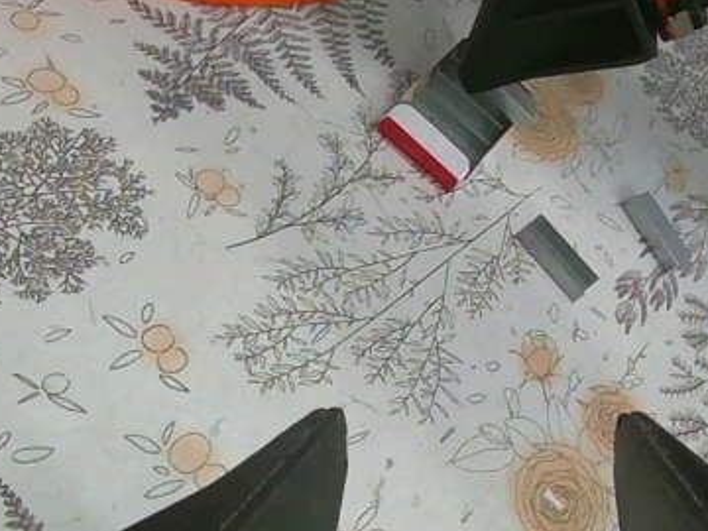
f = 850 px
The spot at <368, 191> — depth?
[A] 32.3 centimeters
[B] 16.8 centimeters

A

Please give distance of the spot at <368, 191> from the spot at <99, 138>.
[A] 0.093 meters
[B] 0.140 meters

A

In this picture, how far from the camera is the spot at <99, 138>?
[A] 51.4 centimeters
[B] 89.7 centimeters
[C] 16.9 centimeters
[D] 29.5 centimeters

D

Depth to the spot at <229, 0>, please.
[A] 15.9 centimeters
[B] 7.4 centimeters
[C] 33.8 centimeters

C

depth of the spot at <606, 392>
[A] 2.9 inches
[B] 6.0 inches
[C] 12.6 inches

C

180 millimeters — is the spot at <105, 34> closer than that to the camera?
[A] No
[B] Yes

A

